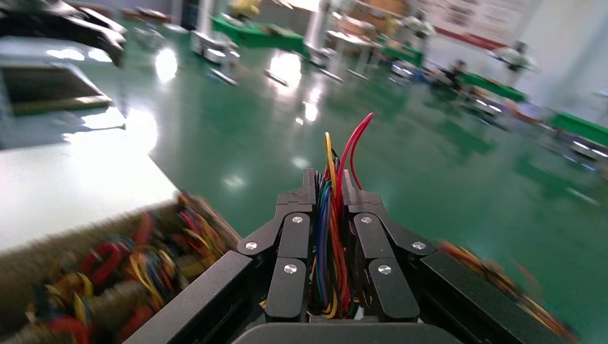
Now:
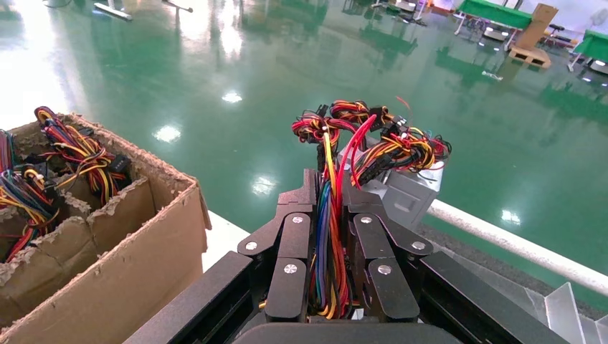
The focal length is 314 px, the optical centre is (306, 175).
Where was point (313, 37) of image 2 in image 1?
[390, 123]
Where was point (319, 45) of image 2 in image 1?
[394, 130]
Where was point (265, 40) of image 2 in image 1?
[344, 118]
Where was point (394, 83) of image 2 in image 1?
[467, 182]
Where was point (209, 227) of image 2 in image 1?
hidden
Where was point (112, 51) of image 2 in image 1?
[213, 109]
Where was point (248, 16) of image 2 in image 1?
[333, 96]
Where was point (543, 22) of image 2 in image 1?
out of view
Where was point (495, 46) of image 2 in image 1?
[586, 163]
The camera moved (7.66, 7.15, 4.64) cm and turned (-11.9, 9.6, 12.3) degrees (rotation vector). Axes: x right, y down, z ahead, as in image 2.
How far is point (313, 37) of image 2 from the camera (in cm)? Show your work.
Same point in image 1: (390, 123)
Lens distortion: small
Corrected for the turn = (390, 123) rotated by (11.9, -9.6, -12.3) degrees = (319, 43)
Shift in x = 319 − 313 = 6 px, too small to triangulate
Depth ≈ 381.6 cm
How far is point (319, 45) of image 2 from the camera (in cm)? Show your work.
Same point in image 1: (394, 130)
Lens distortion: small
Corrected for the turn = (394, 130) rotated by (11.9, -9.6, -12.3) degrees = (324, 50)
Shift in x = 324 − 319 = 5 px, too small to triangulate
Depth ≈ 364.9 cm
